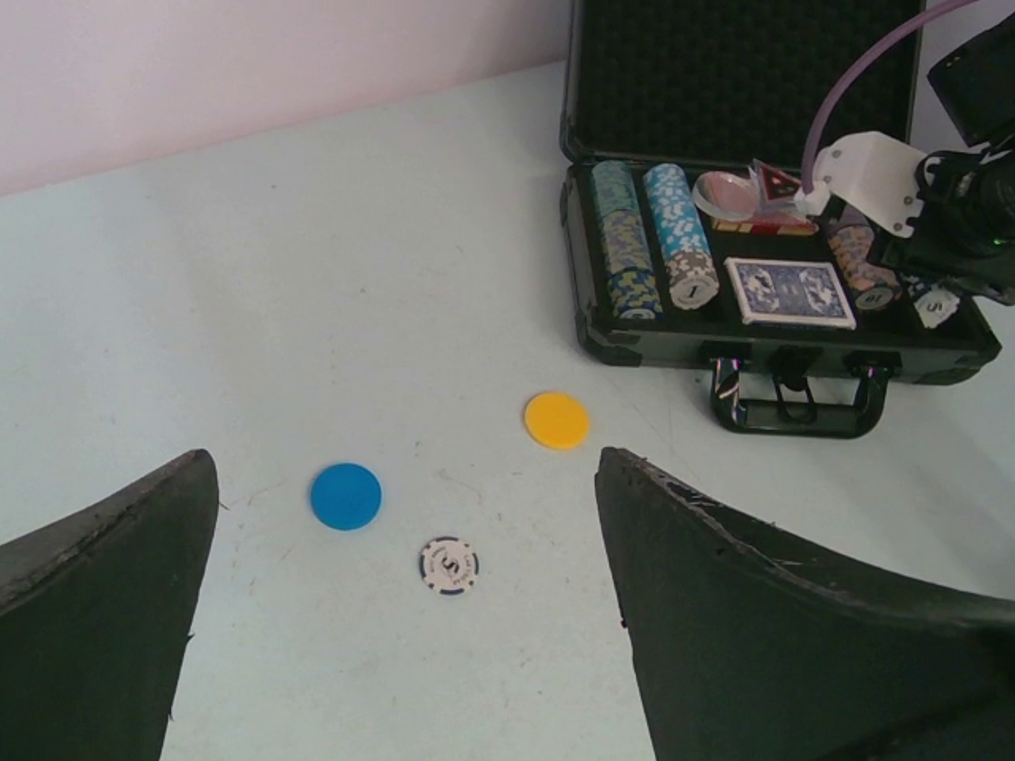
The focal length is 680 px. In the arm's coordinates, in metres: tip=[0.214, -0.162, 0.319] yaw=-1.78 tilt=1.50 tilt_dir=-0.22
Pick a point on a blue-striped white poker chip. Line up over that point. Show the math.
Blue-striped white poker chip: at (449, 562)
Spot straight below the gripper: (378, 718)
Gap right in the picture ≈ 0.047 m
Gap up in the picture ≈ 0.097 m
Picture right, in the arm's axes = (cos(yaw), sin(yaw)) = (cos(-1.78), sin(-1.78)) = (-0.208, -0.978)
Picture up, in the arm's axes = (-sin(yaw), cos(yaw)) = (0.978, -0.208)
Move = gap right × picture right + gap up × picture up = 0.047 × (-0.208, -0.978) + 0.097 × (0.978, -0.208) = (0.085, -0.066) m
Goal = tip + move = (0.214, -0.162) + (0.085, -0.066) = (0.299, -0.228) m
Length of the move = √(0.085² + (-0.066)²) = 0.108 m
Lined up before moving (within 0.02 m)? 0.108 ≥ 0.02, so no
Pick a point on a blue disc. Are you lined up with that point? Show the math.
Blue disc: at (346, 490)
Spot straight below the gripper: (378, 718)
Gap right in the picture ≈ -0.025 m
Gap up in the picture ≈ 0.147 m
Picture right, in the arm's axes = (cos(yaw), sin(yaw)) = (cos(-1.78), sin(-1.78)) = (-0.208, -0.978)
Picture up, in the arm's axes = (-sin(yaw), cos(yaw)) = (0.978, -0.208)
Move = gap right × picture right + gap up × picture up = -0.025 × (-0.208, -0.978) + 0.147 × (0.978, -0.208) = (0.149, -0.006) m
Goal = tip + move = (0.214, -0.162) + (0.149, -0.006) = (0.363, -0.168) m
Length of the move = √(0.149² + (-0.006)²) = 0.149 m
Lined up (within 0.02 m)? 0.149 ≥ 0.02, so no
